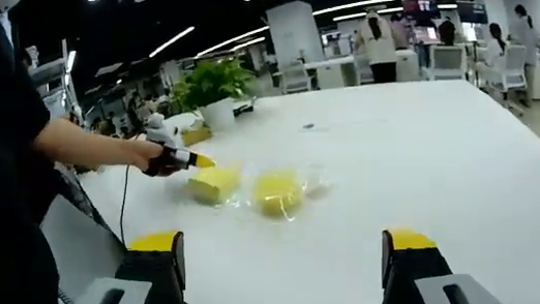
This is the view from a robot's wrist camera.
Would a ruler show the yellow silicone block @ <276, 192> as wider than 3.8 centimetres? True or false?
True.
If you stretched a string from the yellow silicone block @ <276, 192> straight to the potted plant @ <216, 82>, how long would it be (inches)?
26.3 inches.
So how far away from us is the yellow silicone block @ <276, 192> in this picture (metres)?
0.341 metres.
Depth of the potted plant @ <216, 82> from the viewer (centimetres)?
86.6 centimetres.
